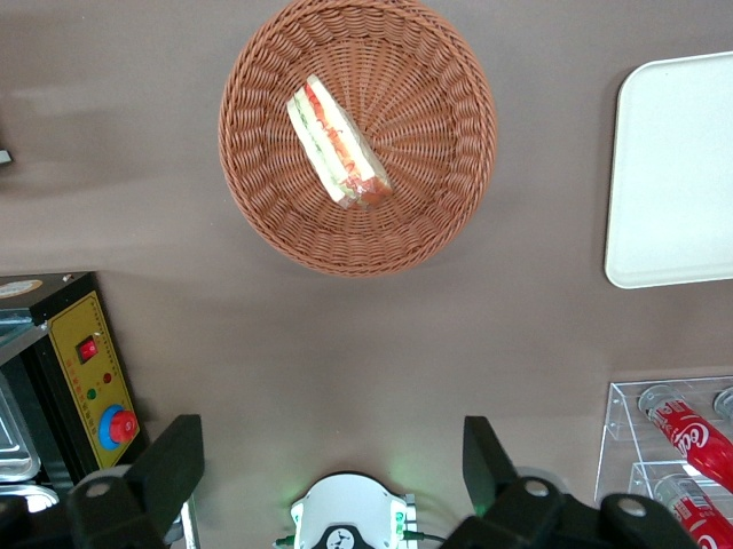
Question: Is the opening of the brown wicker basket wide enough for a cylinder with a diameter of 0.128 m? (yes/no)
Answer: Yes

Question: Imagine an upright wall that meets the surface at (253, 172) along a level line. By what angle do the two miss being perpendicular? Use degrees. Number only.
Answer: 59

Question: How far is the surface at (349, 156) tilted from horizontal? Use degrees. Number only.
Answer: 42

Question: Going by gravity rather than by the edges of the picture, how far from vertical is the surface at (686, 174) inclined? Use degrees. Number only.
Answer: 90

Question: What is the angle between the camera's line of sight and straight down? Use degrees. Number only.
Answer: 21

